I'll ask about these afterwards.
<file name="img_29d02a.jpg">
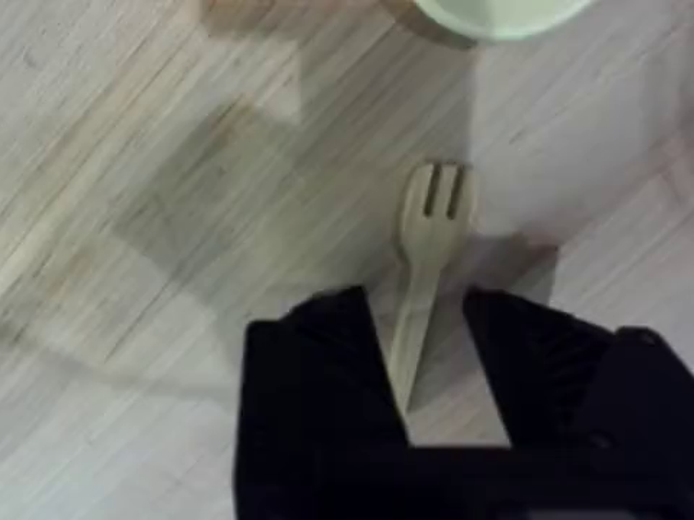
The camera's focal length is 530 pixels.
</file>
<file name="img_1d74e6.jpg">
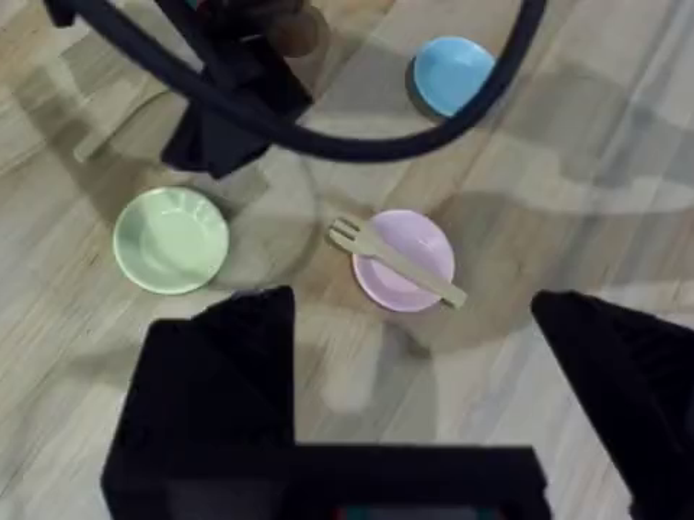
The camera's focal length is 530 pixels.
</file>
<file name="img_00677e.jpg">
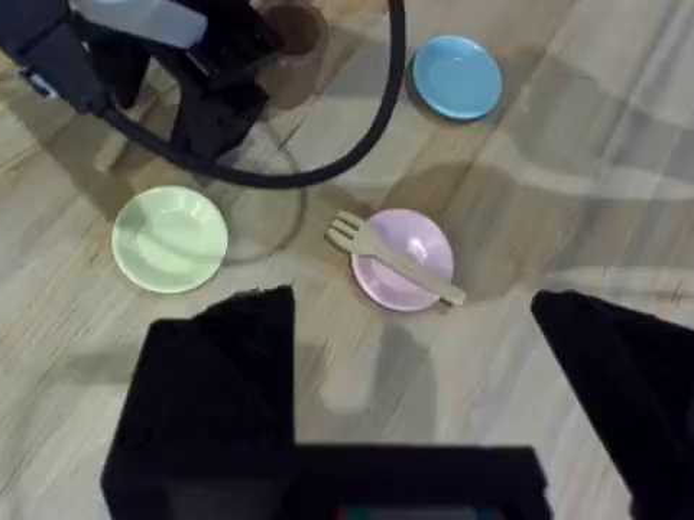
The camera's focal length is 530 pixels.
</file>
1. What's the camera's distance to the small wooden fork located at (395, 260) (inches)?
15.5
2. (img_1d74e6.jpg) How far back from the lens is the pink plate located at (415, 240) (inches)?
16.2
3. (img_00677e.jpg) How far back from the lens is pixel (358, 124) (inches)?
17.1
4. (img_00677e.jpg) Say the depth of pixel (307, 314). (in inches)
15.0
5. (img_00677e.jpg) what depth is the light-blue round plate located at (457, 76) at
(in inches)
18.3
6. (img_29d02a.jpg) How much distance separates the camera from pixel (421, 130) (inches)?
7.4
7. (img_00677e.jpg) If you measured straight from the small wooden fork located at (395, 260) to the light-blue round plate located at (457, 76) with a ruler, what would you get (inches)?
7.2
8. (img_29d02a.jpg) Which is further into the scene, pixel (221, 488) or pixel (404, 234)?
pixel (221, 488)
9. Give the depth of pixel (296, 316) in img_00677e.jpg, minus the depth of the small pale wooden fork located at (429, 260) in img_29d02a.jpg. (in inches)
7.0
